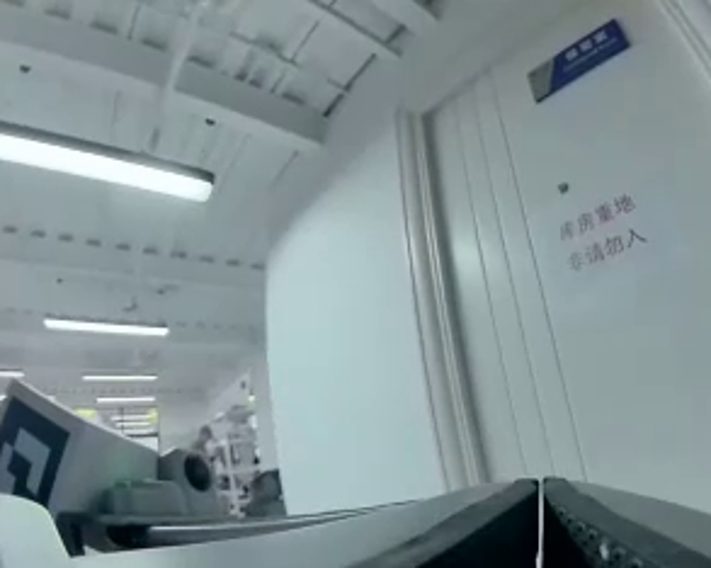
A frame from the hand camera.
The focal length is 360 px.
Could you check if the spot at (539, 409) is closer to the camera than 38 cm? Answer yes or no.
no
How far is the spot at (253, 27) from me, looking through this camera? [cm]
It's about 156.0 cm away.
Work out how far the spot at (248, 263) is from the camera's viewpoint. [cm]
Its depth is about 359.0 cm.
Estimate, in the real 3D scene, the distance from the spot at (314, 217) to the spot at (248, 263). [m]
1.878 m or so.
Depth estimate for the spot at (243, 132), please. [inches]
Its depth is about 84.1 in.
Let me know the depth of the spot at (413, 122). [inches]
Approximately 49.7 in.
